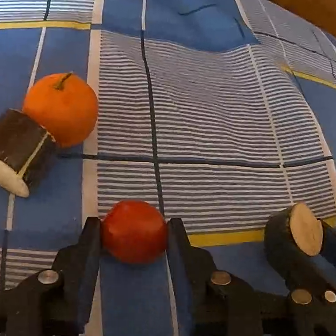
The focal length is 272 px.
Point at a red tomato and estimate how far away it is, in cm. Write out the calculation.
Pixel: (134, 238)
Endpoints: (134, 199), (134, 264)
Size in the image = 264 - 199 = 65 px
Actual size ~ 2.9 cm
Depth = focal length * actual size / size in the image = 272 * 2.9 / 65 = 12.1 cm
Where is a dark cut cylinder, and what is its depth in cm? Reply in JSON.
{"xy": [15, 151], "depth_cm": 10.7}
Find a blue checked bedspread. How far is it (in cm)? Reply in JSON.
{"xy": [201, 129], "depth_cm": 17.1}
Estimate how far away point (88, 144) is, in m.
0.150
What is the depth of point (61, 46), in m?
0.180
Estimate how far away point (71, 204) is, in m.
0.132
